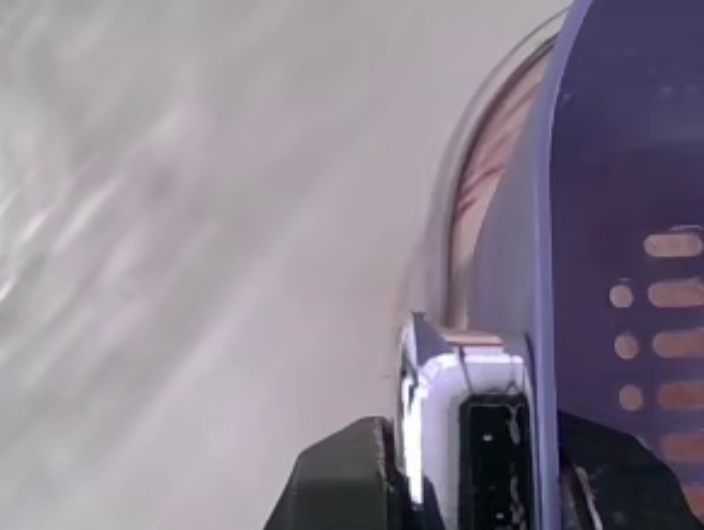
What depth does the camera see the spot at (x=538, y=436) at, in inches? 2.9 inches
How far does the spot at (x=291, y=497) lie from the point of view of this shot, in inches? 2.8 inches
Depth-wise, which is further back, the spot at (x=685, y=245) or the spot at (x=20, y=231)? the spot at (x=20, y=231)
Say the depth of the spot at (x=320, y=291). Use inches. 7.5 inches
